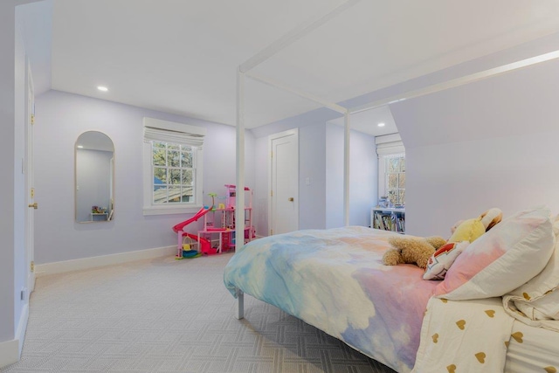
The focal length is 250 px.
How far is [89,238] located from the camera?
11.4 feet

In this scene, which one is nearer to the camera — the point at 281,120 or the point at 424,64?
the point at 424,64

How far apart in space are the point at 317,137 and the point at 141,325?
134 inches

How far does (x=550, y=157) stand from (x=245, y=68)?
2965 mm

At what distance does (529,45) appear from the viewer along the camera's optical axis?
6.98ft

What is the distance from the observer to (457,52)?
229 centimetres

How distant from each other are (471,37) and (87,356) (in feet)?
11.9

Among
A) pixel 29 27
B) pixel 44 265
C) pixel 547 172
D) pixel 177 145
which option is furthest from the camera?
pixel 177 145

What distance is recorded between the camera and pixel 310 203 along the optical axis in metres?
4.34

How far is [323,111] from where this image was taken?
3.90m

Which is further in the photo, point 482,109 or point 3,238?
point 482,109

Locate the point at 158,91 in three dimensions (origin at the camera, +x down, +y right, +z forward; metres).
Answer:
(-1.24, -1.57, 3.31)

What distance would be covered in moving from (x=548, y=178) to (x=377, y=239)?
6.32ft

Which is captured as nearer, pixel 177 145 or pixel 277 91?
pixel 277 91

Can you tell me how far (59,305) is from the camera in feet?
7.64

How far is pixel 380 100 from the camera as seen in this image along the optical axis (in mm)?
2963

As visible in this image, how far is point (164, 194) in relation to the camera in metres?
4.20

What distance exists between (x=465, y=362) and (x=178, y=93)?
3.68 metres

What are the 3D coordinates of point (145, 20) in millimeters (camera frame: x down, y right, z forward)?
(-1283, -1037, 1971)

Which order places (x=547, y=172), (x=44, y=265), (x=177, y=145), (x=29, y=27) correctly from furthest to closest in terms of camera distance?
(x=177, y=145) → (x=44, y=265) → (x=547, y=172) → (x=29, y=27)

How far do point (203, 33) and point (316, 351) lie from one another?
100 inches

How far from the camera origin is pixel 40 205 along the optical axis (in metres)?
3.14

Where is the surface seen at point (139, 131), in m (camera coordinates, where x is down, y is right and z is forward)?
(-0.84, -2.15, 3.91)
